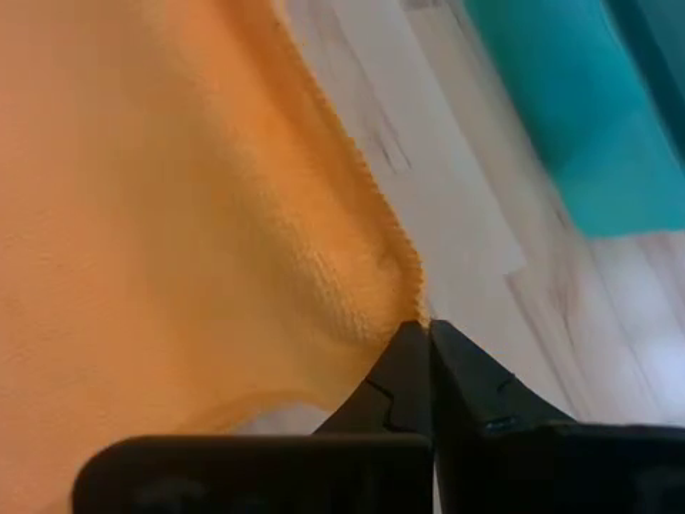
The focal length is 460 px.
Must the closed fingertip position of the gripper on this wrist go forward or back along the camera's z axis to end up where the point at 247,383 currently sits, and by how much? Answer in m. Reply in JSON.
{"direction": "forward", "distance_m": 0.051}

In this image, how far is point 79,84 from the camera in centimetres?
15.9

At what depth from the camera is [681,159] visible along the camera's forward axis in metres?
0.347

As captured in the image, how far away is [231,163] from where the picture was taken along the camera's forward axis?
6.75 inches

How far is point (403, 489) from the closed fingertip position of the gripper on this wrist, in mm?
73

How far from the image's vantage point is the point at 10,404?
131 millimetres

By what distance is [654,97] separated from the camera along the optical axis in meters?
0.350

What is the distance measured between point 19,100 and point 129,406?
0.332 feet

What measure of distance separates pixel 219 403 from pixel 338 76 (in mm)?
150

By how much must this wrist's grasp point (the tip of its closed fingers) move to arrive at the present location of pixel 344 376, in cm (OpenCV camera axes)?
(-1.6, 2.3, 5.7)

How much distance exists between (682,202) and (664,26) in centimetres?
19.3

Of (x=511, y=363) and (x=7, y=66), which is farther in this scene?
(x=511, y=363)

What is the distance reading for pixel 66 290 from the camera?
143 millimetres

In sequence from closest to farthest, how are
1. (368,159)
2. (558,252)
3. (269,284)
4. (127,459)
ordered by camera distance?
(127,459), (269,284), (368,159), (558,252)

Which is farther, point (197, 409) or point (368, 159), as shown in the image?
point (368, 159)

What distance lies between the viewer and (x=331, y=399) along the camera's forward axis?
164mm

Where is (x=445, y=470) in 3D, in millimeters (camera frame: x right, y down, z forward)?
(18, 37, 78)

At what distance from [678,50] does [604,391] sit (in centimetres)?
26.9

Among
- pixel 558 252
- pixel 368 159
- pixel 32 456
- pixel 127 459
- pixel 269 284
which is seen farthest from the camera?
pixel 558 252

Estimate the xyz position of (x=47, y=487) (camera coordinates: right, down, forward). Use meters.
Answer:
(-0.080, 0.063, 0.130)

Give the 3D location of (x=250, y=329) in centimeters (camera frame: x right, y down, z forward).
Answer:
(-3.2, 2.5, 16.3)

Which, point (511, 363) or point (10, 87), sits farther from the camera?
point (511, 363)

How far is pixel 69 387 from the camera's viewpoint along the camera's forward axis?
138 mm

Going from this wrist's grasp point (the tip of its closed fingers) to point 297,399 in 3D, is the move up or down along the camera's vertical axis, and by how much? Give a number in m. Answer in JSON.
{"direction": "down", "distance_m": 0.031}

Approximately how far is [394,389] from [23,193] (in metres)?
0.133

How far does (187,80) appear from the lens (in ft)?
0.568

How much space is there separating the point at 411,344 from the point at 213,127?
0.396 ft
